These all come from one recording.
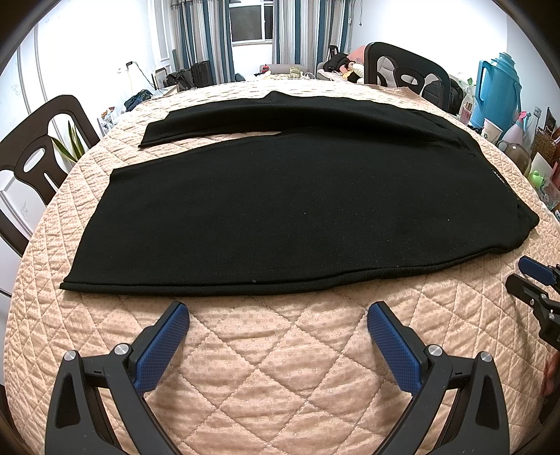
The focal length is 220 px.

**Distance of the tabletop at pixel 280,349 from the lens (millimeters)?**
100

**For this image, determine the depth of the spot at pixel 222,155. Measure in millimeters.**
188

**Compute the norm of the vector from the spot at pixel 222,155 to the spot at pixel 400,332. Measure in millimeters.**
195

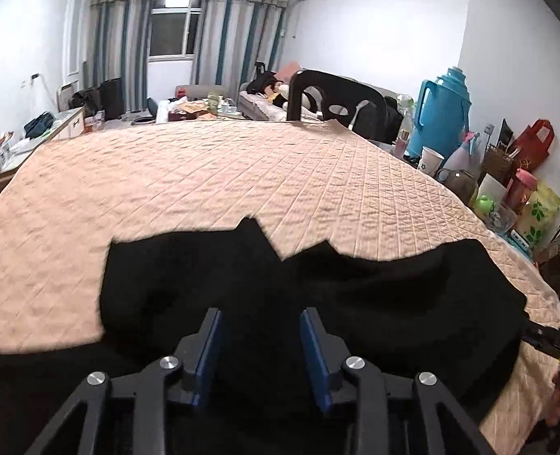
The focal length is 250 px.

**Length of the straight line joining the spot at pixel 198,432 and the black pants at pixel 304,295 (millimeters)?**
132

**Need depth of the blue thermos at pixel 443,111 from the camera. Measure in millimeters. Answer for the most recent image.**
573

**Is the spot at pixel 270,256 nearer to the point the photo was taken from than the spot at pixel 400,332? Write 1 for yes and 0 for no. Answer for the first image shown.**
0

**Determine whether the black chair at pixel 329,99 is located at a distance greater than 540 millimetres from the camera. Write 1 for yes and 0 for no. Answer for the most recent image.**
1

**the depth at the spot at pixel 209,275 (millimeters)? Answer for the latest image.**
192

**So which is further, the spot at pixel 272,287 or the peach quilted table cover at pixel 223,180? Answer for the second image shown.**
peach quilted table cover at pixel 223,180

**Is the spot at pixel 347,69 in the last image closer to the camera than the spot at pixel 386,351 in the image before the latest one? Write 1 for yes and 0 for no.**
0

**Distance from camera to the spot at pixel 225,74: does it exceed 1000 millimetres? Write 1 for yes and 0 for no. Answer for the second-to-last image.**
1

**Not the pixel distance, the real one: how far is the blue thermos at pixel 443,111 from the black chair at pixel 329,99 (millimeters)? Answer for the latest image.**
362

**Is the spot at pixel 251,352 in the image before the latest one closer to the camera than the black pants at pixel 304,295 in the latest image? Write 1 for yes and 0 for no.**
1

